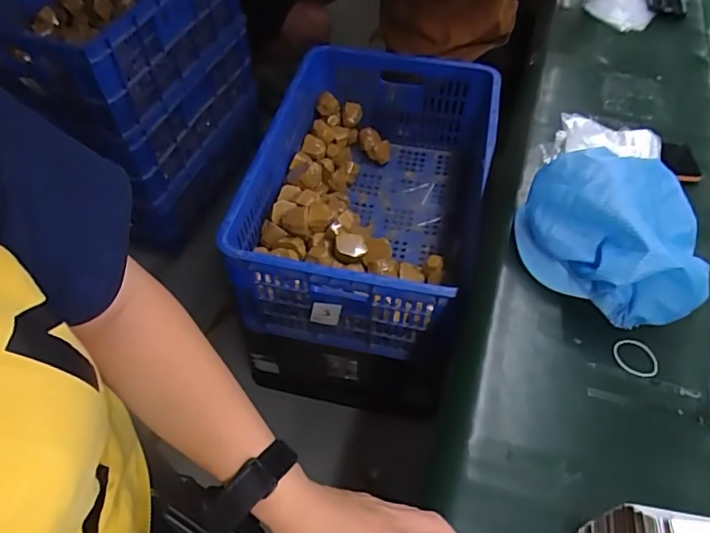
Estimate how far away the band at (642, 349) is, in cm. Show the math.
Opposite edges: (612, 347), (659, 368)
Physical size ≈ 5.9 cm
Apparent size = √((659 - 612)² + (368 - 347)²) = 51 px
Focal length ≈ 530 px
Depth = focal length × physical size / apparent size = 530 × 5.9 / 51 = 61.3 cm
